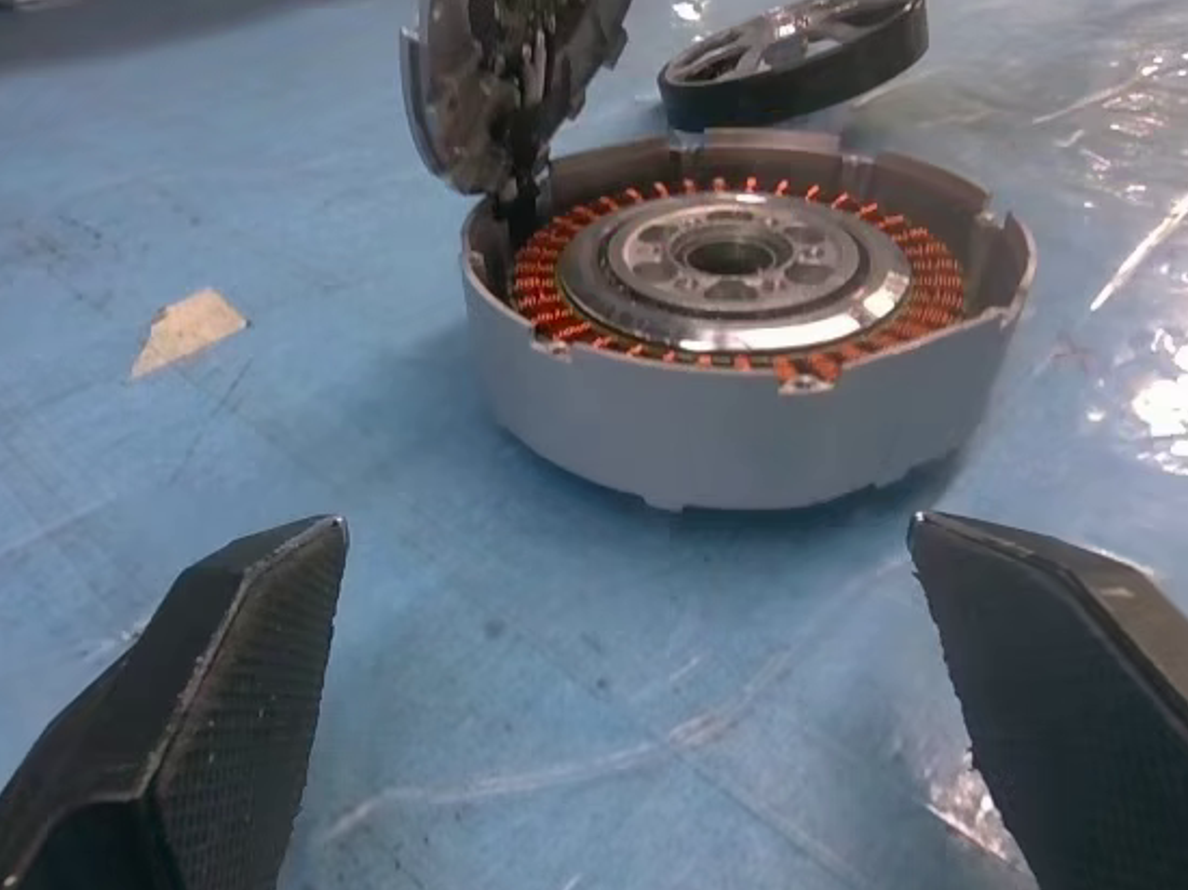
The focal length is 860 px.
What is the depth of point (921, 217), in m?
0.163
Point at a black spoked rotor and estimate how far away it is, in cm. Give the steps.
Position in the image: (817, 52)
Opposite edges: (664, 97), (925, 22)
Apparent size = sqrt((925 - 664)**2 + (97 - 22)**2) = 272 px
Physical size ~ 8.0 cm
Distance from the camera = focal length * physical size / apparent size = 860 * 8.0 / 272 = 25.3 cm
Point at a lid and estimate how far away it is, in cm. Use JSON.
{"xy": [519, 16], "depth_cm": 14.7}
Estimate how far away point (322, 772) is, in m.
0.107
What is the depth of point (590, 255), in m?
0.155
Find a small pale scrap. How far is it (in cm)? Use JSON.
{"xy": [201, 318], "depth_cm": 20.0}
